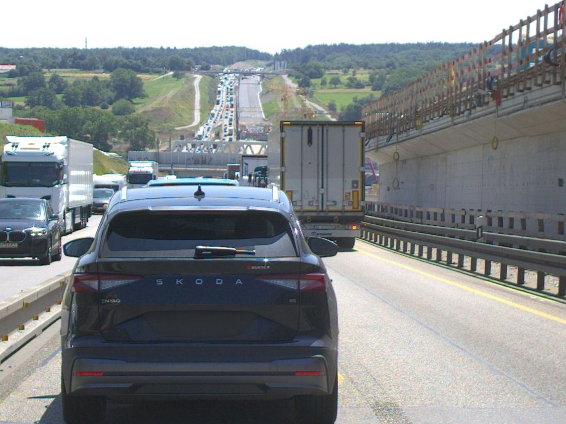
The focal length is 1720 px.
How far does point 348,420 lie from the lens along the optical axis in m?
10.9

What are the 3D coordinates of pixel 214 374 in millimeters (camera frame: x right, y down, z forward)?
(-409, 961, 10266)

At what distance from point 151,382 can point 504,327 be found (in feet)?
35.8

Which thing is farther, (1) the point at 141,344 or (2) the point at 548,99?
(2) the point at 548,99

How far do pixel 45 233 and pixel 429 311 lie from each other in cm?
1872

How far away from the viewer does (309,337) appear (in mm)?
10476

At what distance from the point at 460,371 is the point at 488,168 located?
4925 centimetres

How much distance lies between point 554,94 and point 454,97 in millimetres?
19640

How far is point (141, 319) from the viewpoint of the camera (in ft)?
33.9

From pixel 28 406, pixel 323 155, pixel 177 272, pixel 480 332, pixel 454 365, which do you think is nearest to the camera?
pixel 177 272

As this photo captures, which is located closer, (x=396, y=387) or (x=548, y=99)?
(x=396, y=387)

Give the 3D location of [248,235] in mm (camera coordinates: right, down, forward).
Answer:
(-210, 140, 10509)

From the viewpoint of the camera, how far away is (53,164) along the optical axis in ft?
231

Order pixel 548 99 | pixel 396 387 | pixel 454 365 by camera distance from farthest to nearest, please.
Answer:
1. pixel 548 99
2. pixel 454 365
3. pixel 396 387

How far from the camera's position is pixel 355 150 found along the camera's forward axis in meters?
52.6

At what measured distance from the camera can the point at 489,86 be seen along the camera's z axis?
184 feet

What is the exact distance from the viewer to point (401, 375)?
14.9m

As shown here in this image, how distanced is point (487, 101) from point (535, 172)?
3397mm

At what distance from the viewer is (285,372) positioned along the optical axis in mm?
10325

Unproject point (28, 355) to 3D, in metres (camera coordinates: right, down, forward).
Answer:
(-2.47, 1.39, 16.68)

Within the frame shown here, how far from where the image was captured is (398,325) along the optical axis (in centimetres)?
2069

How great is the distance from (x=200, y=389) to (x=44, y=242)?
101 feet

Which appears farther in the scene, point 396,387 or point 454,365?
point 454,365
